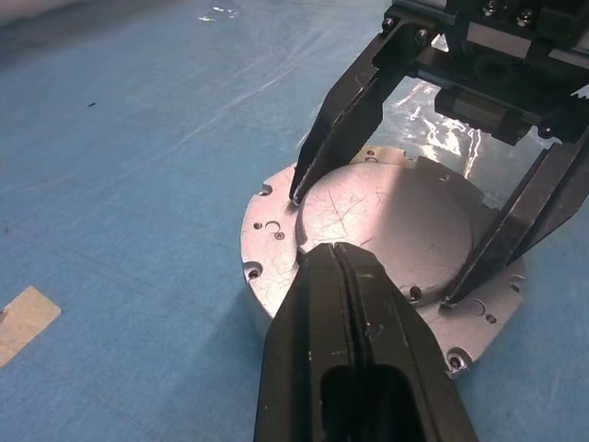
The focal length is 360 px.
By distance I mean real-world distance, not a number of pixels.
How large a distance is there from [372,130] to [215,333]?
0.103 m

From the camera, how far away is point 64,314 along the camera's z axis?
0.487ft

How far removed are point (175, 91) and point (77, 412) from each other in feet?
0.836

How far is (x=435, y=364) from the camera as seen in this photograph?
61 mm

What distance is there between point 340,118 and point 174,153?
0.143 meters

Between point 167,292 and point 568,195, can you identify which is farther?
point 167,292

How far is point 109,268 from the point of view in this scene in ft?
0.543

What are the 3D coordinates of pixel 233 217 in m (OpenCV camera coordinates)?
(-0.033, -0.004, 0.187)

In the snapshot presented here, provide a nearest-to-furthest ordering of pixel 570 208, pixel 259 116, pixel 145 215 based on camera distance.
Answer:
pixel 570 208 → pixel 145 215 → pixel 259 116

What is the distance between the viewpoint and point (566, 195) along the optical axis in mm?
99

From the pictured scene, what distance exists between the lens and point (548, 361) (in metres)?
0.126

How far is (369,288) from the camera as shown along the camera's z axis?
0.074 m

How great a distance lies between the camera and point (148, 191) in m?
0.206

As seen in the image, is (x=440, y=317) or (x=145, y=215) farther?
(x=145, y=215)

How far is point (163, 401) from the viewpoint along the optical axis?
0.400 feet

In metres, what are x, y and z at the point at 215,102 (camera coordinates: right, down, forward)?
(-0.064, -0.097, 0.283)

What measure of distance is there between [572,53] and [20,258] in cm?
23.4

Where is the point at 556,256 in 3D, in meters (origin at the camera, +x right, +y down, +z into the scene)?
(0.116, 0.014, 0.160)

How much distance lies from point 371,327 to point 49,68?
432 millimetres

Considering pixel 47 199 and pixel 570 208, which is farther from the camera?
pixel 47 199

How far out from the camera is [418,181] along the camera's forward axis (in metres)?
0.129

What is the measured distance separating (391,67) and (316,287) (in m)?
0.101

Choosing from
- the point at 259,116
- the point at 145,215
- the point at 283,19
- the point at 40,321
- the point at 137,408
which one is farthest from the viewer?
the point at 283,19
